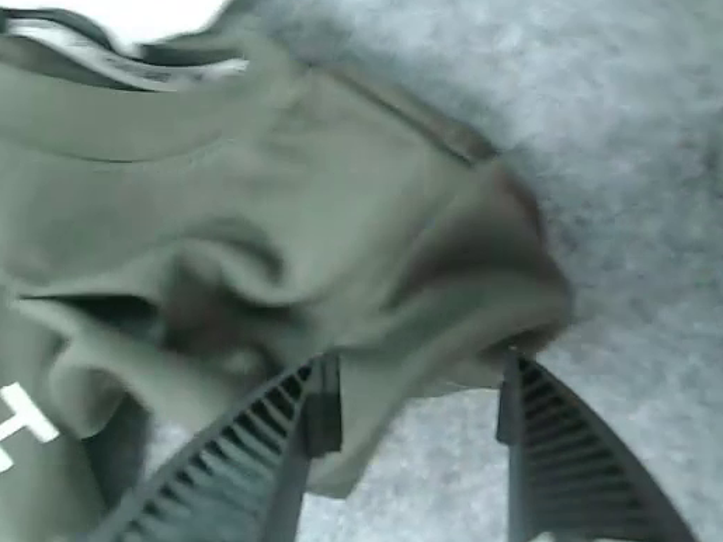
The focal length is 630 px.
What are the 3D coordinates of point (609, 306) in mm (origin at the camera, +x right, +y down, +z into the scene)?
(69, 10, 174)

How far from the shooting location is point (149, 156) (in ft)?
0.572

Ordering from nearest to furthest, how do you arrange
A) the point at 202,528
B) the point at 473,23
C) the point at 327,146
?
the point at 202,528, the point at 327,146, the point at 473,23

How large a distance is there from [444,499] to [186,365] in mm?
86

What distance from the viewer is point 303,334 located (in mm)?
171

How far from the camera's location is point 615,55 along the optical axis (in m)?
0.174

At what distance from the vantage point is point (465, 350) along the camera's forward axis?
0.157 meters

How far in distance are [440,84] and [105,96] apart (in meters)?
0.094

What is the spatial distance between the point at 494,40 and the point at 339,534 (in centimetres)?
15.5

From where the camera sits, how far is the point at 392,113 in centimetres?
15.6

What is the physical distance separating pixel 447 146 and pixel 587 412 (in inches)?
2.97

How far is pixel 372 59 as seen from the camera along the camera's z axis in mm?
193

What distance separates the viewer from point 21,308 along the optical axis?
166 mm

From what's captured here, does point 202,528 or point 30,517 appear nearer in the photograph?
point 202,528

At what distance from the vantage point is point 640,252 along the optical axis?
17.2 cm

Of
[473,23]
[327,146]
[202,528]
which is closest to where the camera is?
[202,528]

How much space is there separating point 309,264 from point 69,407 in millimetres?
75

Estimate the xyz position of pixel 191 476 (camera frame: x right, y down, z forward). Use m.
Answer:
(-0.025, 0.030, 0.094)

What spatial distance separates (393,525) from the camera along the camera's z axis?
0.191 meters

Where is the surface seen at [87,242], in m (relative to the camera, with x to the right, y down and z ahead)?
(-0.072, -0.008, 0.168)

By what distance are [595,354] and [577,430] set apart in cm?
7.9
